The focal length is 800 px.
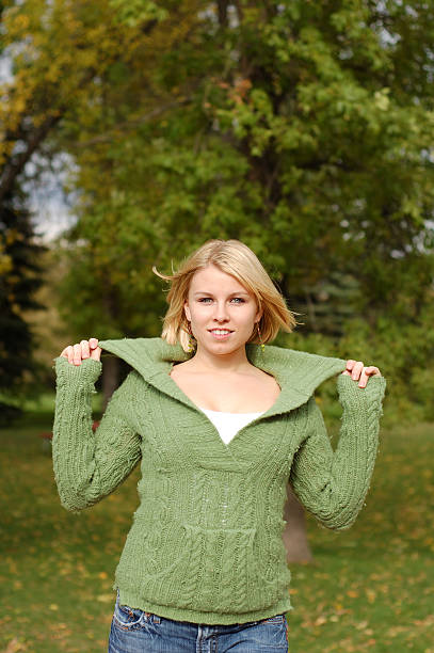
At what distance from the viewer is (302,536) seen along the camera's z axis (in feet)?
29.1

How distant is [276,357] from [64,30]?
305 inches

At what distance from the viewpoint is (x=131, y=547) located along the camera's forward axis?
237 cm

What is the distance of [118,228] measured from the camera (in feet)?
29.2

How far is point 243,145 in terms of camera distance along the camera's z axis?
27.9ft

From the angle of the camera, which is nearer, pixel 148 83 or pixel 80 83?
pixel 80 83

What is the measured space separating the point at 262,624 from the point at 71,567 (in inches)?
264

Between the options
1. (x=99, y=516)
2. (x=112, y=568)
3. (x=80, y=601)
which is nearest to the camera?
(x=80, y=601)

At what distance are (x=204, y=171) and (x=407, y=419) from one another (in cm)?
318

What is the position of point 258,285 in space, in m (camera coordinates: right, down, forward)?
(0.13, -0.12, 2.42)

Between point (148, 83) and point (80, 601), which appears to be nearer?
point (80, 601)

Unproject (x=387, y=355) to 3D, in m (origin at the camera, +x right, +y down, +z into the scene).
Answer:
(1.66, 0.29, 7.80)

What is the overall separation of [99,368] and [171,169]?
5836 mm

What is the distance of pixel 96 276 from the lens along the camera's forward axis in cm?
1556

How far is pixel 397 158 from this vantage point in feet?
25.1

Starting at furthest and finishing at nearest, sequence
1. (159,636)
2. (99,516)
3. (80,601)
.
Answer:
(99,516) > (80,601) > (159,636)

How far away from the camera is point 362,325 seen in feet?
26.3

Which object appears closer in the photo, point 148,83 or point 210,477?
point 210,477

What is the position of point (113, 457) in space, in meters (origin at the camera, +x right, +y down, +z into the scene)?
(-0.31, 0.39, 2.41)

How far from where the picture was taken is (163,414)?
2.38 m

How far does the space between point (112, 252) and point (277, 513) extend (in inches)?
268

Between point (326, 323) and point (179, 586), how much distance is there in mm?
6750

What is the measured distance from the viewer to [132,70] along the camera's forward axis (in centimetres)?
1245
